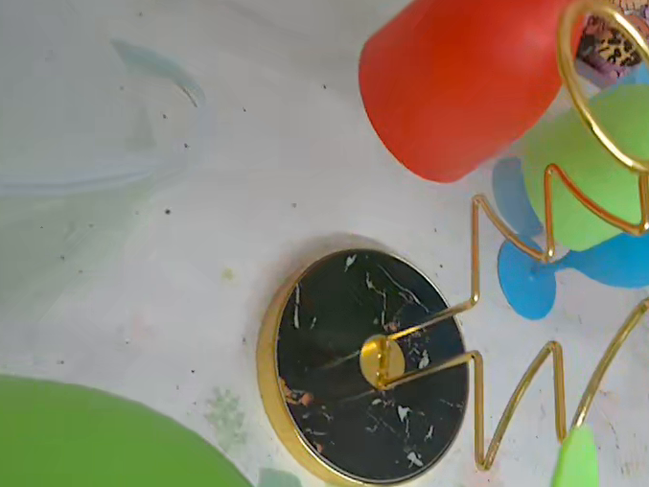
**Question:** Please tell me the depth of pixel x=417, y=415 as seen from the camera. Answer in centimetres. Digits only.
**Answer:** 44.6

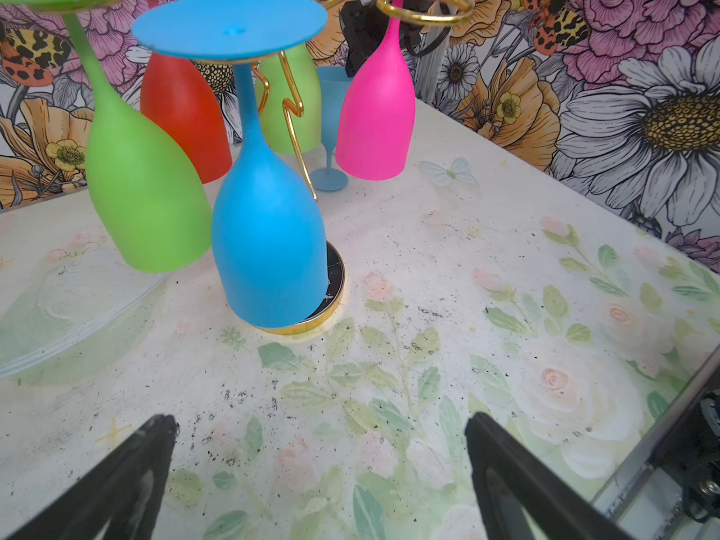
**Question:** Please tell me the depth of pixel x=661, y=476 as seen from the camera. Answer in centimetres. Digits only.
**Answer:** 33.9

